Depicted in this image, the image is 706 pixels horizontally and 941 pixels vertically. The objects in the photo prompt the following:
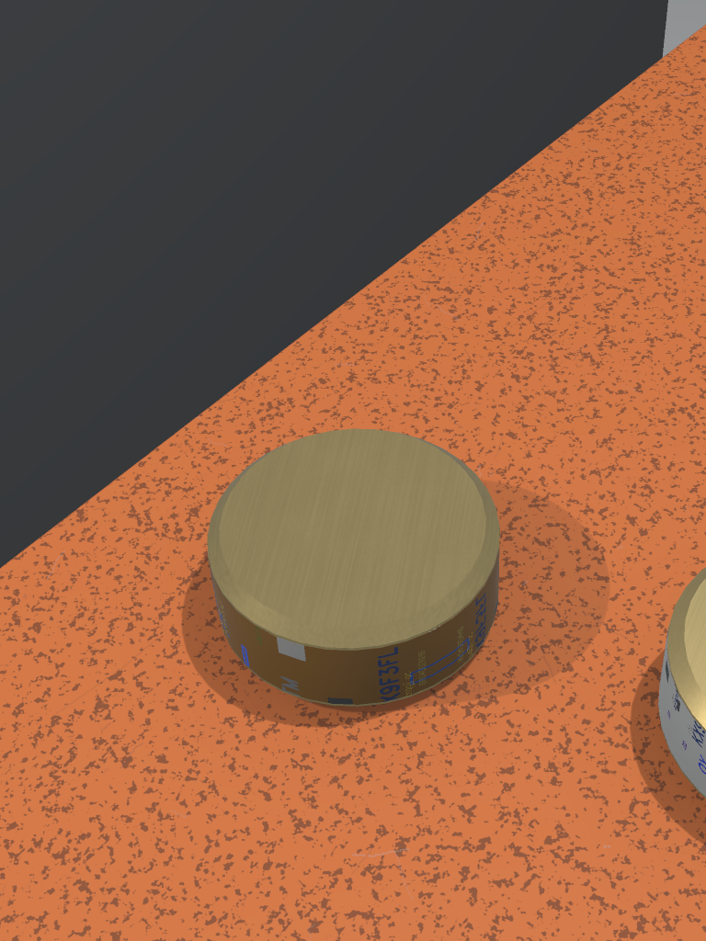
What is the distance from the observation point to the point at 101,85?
30.92 inches

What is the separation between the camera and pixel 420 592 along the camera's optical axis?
423 millimetres

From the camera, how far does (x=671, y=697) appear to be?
0.408 metres

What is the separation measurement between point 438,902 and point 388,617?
0.076 metres

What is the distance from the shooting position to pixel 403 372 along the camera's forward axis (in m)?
0.538

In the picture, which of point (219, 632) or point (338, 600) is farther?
point (219, 632)

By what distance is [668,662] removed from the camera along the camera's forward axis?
0.408 m

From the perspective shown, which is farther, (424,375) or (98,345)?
(98,345)

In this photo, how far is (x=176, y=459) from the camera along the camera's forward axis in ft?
1.685

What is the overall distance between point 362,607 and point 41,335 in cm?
46.3

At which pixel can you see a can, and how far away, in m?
[355,566], 0.431 m

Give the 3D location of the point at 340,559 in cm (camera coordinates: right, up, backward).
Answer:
(-0.4, -2.5, -43.3)

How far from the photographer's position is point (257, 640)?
42.9cm

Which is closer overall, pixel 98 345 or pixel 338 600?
pixel 338 600

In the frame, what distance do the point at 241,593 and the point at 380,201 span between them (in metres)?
0.639

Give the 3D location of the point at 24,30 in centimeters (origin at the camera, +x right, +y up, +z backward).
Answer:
(-15.7, 21.0, -73.1)

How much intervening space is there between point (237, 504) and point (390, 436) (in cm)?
5.2

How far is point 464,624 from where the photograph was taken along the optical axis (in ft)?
1.410
